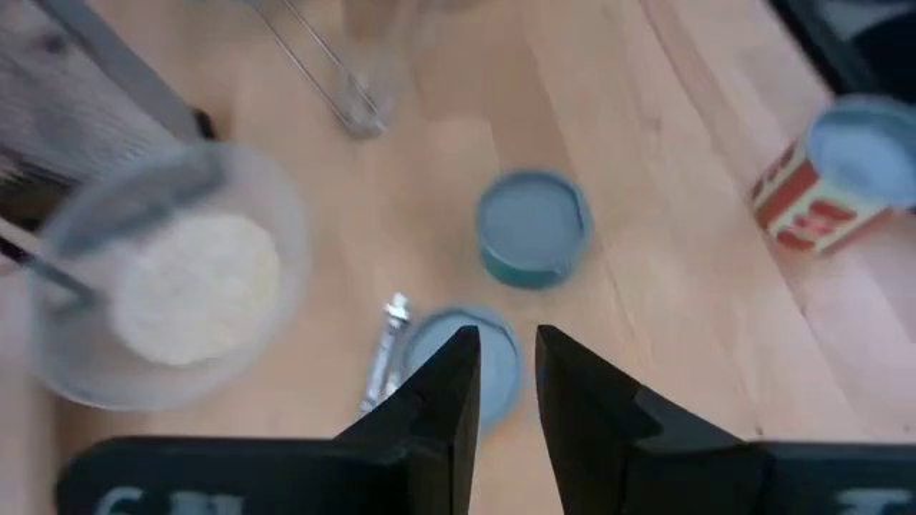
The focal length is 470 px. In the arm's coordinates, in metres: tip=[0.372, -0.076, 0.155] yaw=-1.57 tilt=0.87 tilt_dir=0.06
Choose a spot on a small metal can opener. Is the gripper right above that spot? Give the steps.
Small metal can opener: at (382, 351)
Spot straight below the gripper: (505, 444)
Error right in the picture ≈ -0.065 m
Error up in the picture ≈ 0.046 m
Picture right, in the arm's axes = (cos(yaw), sin(yaw)) = (cos(-1.57), sin(-1.57)) = (0.001, -1.000)
Picture up, in the arm's axes = (-sin(yaw), cos(yaw)) = (1.000, 0.001)
Move = error right × picture right + error up × picture up = -0.065 × (0.001, -1.000) + 0.046 × (1.000, 0.001) = (0.046, 0.065) m
Target = tip + move = (0.372, -0.076) + (0.046, 0.065) = (0.418, -0.011) m
Length of the move = √(0.046² + 0.065²) = 0.080 m
Lined up (within 0.02 m)? 0.080 ≥ 0.02, so no
